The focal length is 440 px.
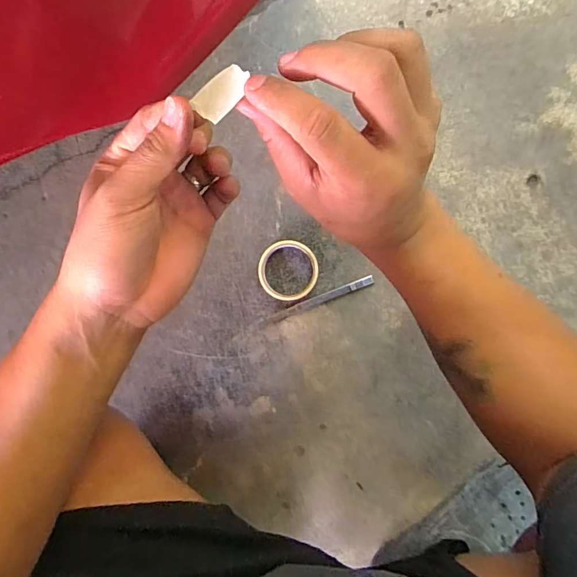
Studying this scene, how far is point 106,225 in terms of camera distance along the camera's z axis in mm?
226

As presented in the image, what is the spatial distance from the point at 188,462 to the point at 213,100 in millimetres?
629

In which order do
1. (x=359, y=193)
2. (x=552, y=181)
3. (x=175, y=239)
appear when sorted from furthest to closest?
(x=552, y=181), (x=175, y=239), (x=359, y=193)

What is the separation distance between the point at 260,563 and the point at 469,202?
0.543 meters

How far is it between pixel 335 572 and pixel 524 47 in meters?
0.736

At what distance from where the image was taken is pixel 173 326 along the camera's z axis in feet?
2.320

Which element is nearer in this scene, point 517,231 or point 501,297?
point 501,297

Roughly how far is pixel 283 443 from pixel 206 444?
12.1cm

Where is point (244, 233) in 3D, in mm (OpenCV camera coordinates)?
(-72, -89, 703)

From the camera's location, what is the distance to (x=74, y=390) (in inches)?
10.45

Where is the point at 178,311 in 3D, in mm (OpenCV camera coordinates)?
(-178, 37, 704)

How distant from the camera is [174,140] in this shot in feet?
0.728

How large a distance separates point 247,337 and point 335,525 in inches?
12.25

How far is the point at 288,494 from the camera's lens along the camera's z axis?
706 millimetres

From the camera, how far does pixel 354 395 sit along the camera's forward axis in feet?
2.268

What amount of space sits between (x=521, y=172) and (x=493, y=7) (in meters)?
0.266

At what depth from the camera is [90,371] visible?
0.267 meters

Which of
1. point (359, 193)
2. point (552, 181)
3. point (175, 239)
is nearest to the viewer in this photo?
point (359, 193)

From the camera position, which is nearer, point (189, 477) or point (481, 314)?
point (481, 314)

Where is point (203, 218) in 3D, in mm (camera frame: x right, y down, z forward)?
(-59, -49, 300)

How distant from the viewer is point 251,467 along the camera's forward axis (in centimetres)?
70.8

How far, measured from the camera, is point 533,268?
2.174 ft
